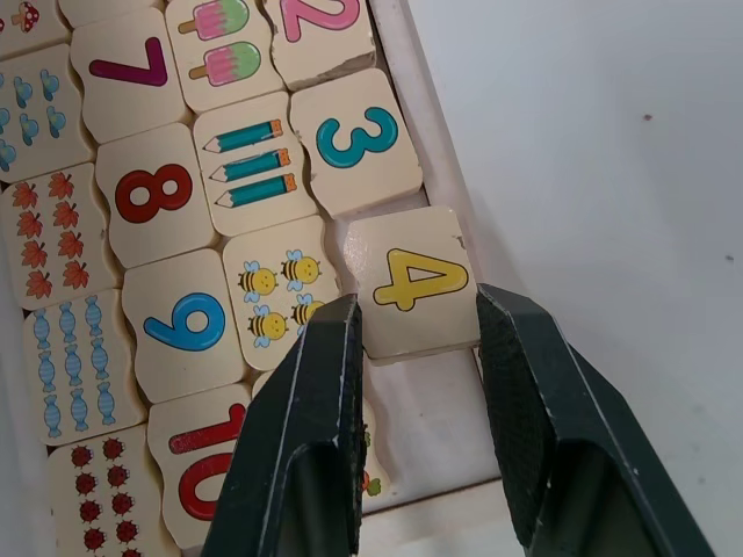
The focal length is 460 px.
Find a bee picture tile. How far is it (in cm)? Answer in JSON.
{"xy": [282, 277], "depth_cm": 11.6}
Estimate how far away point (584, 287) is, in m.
0.114
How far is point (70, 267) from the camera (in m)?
0.120
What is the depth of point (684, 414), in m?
0.111
